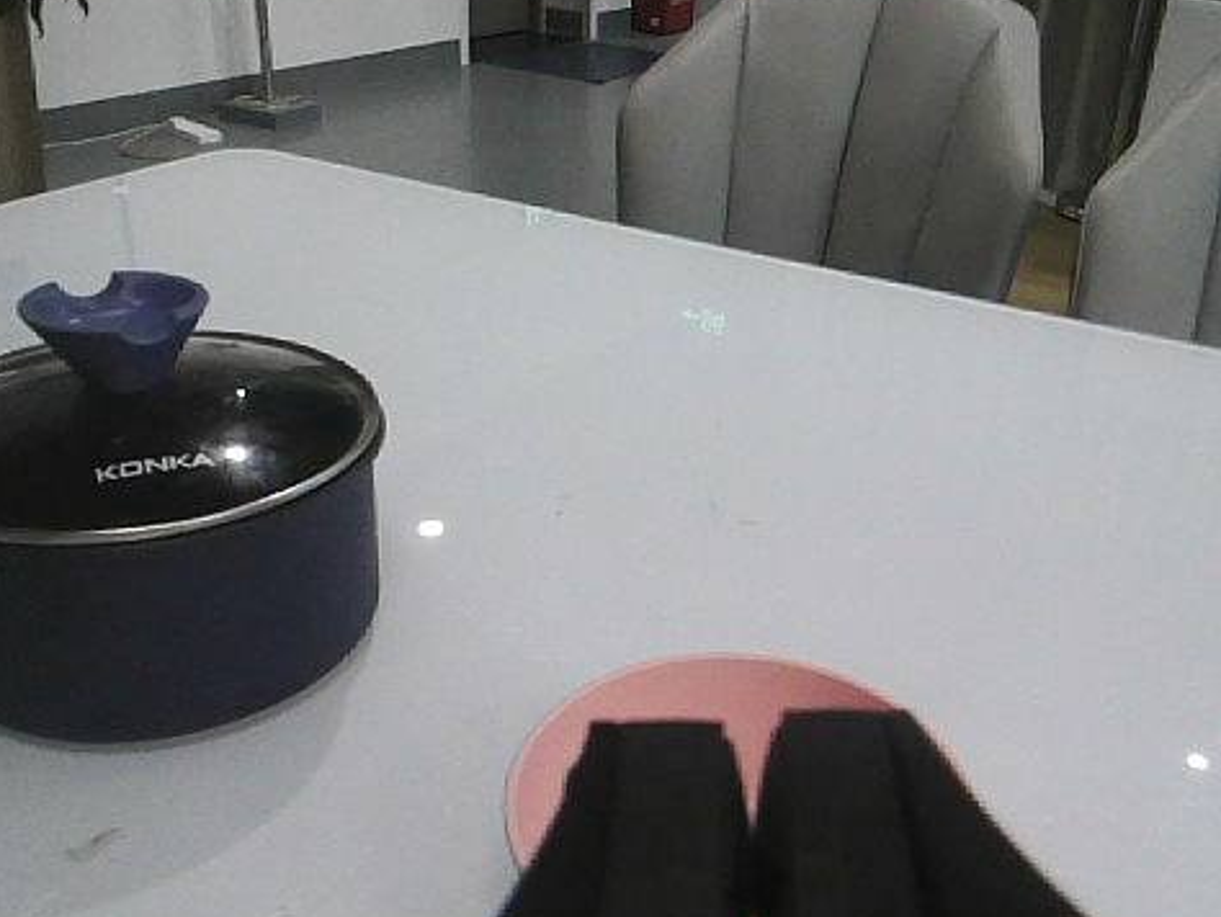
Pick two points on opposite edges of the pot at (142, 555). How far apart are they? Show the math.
Physical span ≈ 16.8 cm
Edge pixels: (144, 271), (144, 737)
Span in pixels = 737 − 271 = 466 px
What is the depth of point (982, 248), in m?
1.31
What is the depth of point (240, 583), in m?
0.43
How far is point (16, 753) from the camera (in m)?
0.44
